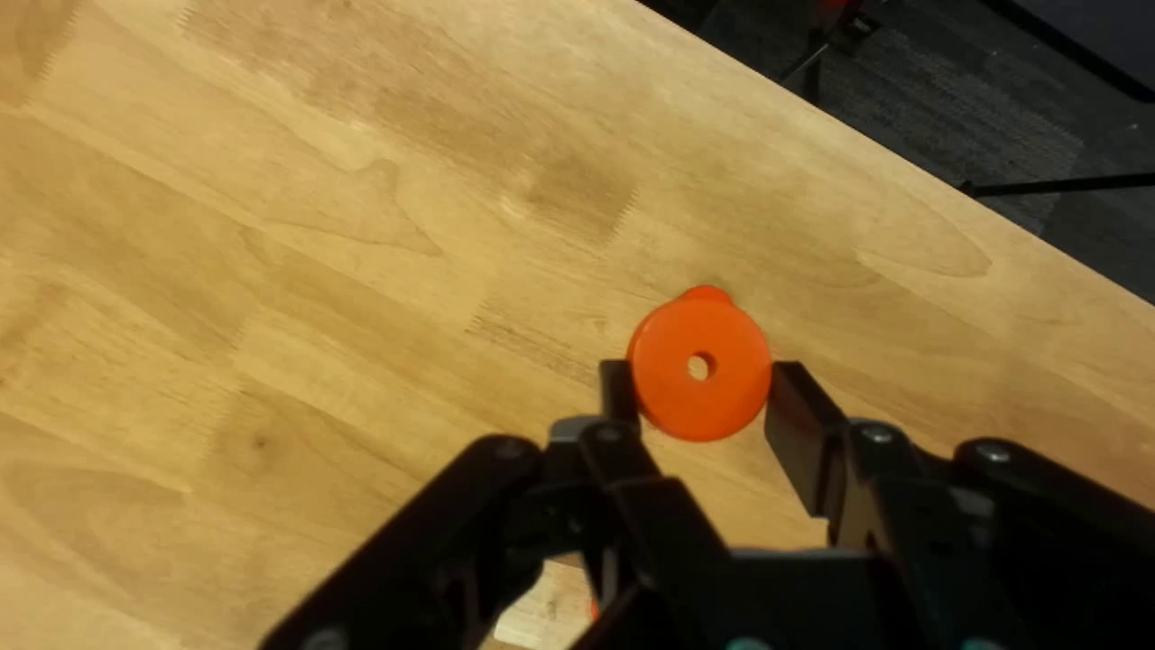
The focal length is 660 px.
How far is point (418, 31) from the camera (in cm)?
38.1
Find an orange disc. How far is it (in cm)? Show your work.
Pixel: (699, 409)
Endpoints: (664, 305), (736, 431)
Apparent size = √((736 − 664)² + (431 − 305)²) = 145 px
Real size ≈ 3.5 cm
Depth = focal length × real size / apparent size = 660 × 3.5 / 145 = 15.9 cm
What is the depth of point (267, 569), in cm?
38.3
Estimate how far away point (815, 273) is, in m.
0.414
